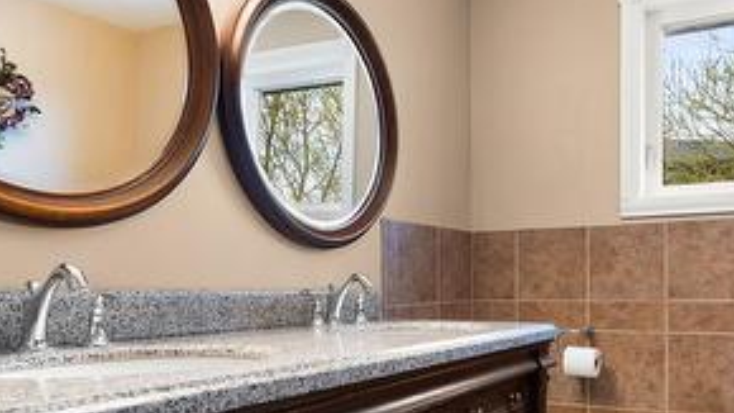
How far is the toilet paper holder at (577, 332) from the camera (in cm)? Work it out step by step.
Opposite edges: (557, 330), (597, 333)
Physical span: about 16.0 cm
Span in the image = sqrt((597 - 557)^2 + (333 - 330)^2) = 40 px
Focal length: about 630 px
Distance from the camera = focal length * physical span / span in the image = 630 * 16.0 / 40 = 252.0 cm
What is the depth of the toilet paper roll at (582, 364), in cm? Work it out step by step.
Opposite edges: (561, 362), (603, 363)
Physical span: about 16.1 cm
Span in the image = sqrt((603 - 561)^2 + (363 - 362)^2) = 42 px
Distance from the camera = focal length * physical span / span in the image = 630 * 16.1 / 42 = 241.5 cm
